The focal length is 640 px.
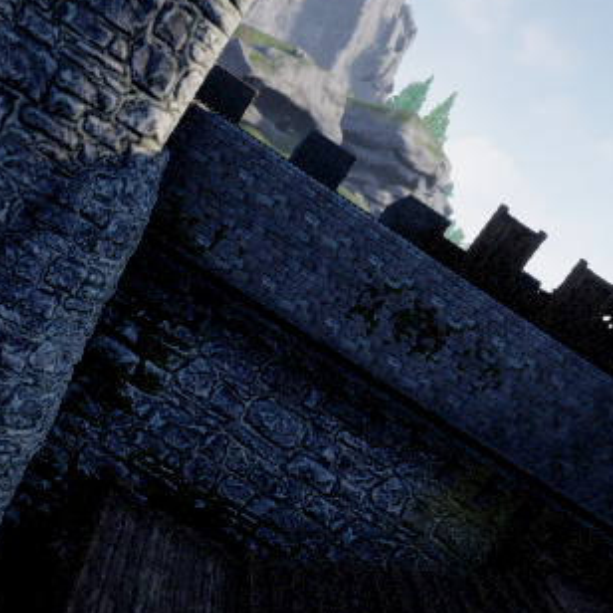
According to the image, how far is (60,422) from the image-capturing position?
13.4 meters

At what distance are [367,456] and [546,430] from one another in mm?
3685

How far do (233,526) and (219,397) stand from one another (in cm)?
307

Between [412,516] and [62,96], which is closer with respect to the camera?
[62,96]

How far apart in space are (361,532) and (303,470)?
78.4 inches

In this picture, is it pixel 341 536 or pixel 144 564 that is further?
pixel 341 536

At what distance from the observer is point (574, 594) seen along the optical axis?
14089mm

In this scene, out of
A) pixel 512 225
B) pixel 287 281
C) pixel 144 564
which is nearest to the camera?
pixel 144 564

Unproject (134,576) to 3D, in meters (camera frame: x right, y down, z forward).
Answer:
(-2.91, 4.45, 10.72)

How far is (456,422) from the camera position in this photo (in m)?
13.6

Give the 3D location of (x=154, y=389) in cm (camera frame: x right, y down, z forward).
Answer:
(-327, 172, 1335)

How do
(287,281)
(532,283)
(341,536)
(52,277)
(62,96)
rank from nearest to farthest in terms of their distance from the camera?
(62,96) → (52,277) → (287,281) → (341,536) → (532,283)

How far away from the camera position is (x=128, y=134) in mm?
9828

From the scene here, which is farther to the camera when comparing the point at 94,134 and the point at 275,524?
the point at 275,524

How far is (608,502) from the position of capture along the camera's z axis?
1449 centimetres

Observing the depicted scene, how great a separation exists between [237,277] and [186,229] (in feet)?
4.50

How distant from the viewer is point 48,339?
10.3 metres

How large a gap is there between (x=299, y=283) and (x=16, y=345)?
5300mm

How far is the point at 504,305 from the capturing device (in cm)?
1413

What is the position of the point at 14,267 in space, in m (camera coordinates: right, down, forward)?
(-4.79, -0.64, 9.95)

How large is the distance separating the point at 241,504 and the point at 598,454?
297 inches

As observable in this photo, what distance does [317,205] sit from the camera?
1212 cm

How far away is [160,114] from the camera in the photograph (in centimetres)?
987
